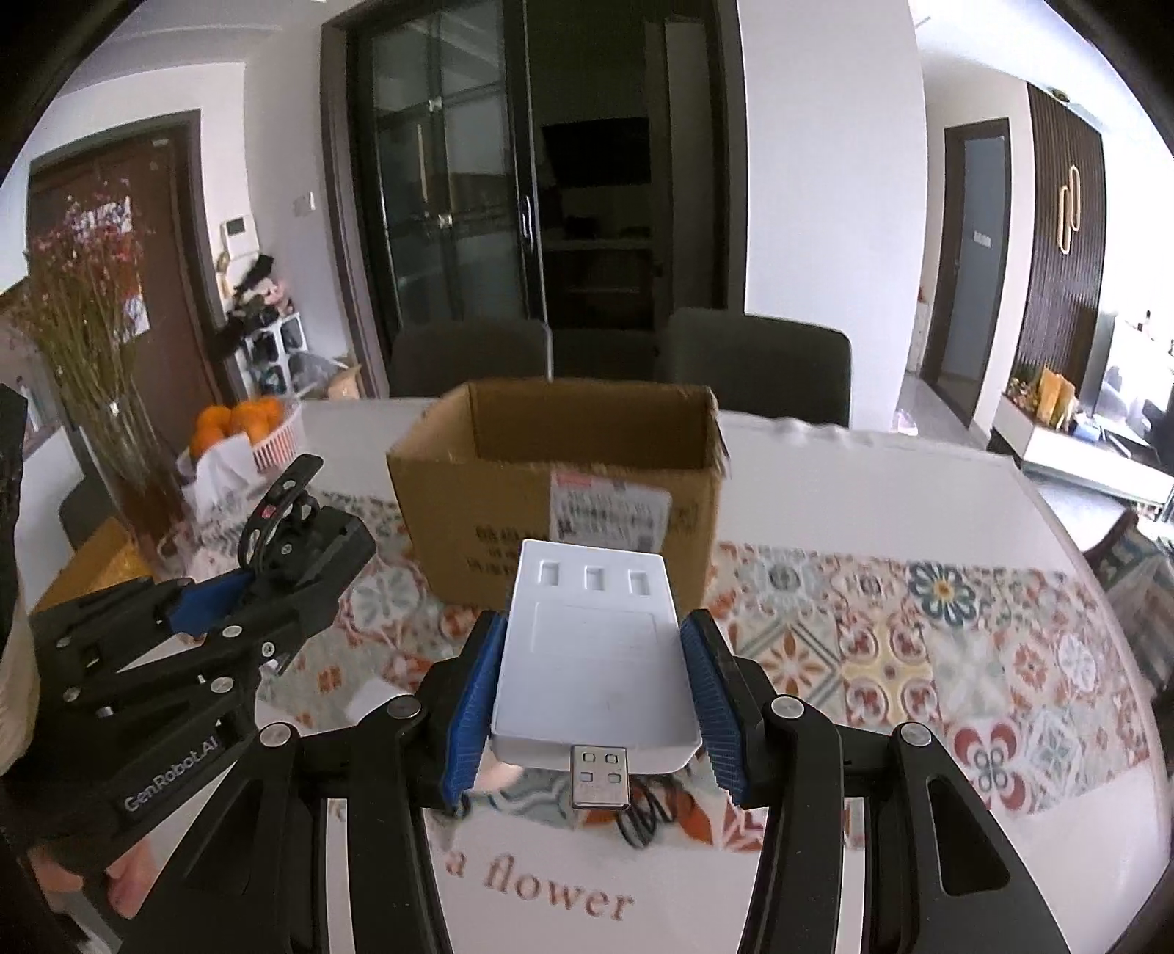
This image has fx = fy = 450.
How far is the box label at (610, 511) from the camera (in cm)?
28.7
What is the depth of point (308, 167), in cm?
120.8
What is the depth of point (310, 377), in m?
1.62
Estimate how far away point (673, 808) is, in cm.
24.1
